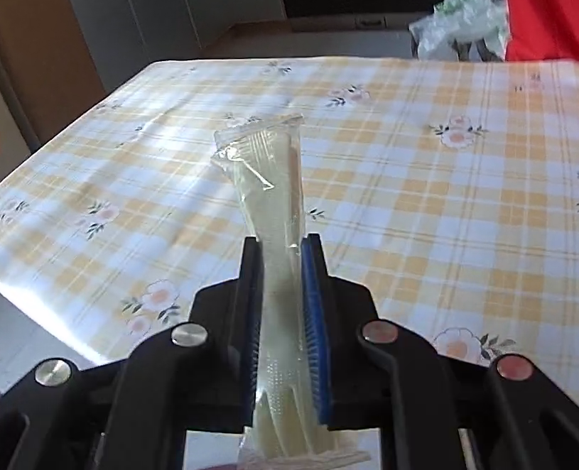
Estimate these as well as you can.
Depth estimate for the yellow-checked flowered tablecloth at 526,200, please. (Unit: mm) Close to 392 millimetres.
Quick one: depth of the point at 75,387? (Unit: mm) Its depth is about 73 millimetres.
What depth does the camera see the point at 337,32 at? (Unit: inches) I'd estimate 81 inches.
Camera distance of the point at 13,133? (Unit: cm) About 120 centimetres.
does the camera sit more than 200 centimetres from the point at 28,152 No.
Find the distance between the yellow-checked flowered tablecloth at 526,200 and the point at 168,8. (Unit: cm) Somewhere around 186 centimetres.
